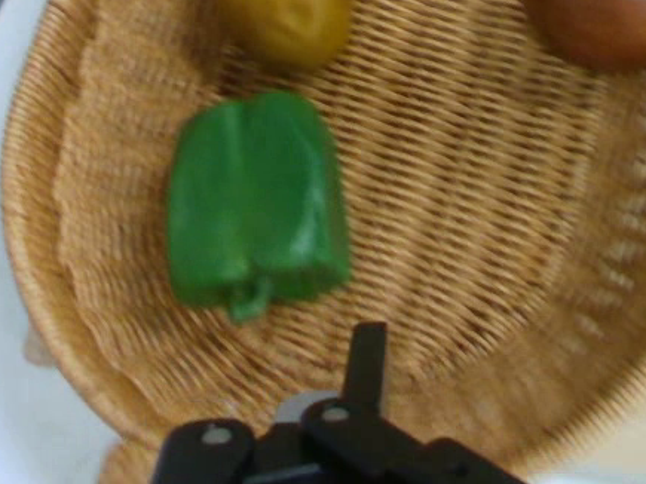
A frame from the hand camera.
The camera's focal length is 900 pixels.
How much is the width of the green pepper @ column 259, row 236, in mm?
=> I'd estimate 65 mm.
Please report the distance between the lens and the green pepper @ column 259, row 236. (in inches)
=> Looks like 12.7 in.
